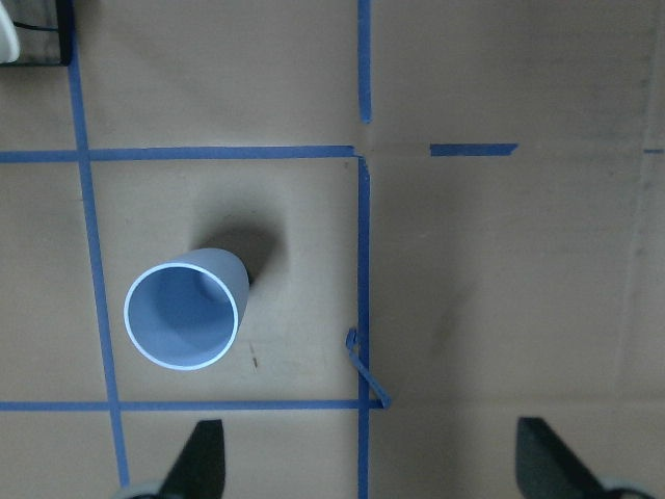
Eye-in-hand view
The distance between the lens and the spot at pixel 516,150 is 40.5 cm.
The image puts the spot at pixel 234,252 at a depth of 42.8 cm.
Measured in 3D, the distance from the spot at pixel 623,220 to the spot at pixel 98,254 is 46.4 cm.
